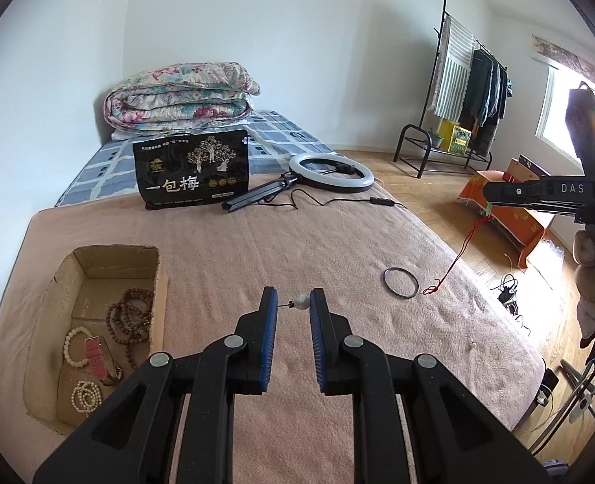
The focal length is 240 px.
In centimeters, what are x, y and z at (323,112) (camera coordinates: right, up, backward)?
(20.5, 99.3, -167.1)

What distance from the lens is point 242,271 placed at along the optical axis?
1.195 feet

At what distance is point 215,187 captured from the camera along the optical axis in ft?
1.539

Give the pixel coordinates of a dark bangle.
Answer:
(401, 282)

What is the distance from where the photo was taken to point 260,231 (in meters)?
0.447

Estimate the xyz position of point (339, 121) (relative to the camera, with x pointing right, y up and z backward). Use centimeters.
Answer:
(34.7, 97.3, -177.6)

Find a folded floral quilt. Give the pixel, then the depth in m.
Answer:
(181, 97), 0.852 m

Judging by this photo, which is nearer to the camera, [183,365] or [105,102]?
[183,365]

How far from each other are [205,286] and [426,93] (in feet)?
8.398

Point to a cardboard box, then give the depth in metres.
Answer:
[157, 283], 0.249 metres

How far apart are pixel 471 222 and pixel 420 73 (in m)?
1.488

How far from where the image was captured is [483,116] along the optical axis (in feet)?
4.872

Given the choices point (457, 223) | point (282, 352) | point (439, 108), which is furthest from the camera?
point (439, 108)

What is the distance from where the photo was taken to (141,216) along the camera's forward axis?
0.428 metres

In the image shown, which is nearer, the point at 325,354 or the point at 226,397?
the point at 226,397

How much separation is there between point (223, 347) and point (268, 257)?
321 millimetres

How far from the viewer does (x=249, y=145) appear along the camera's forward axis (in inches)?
33.53

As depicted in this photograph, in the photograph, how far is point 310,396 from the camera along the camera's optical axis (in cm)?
23.3

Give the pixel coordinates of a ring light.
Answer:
(332, 172)

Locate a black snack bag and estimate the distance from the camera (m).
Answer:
[191,167], 0.435 m

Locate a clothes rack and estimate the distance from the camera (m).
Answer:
(467, 99), 1.523 m

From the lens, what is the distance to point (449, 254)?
1.557 feet

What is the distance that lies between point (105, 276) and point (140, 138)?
0.864m
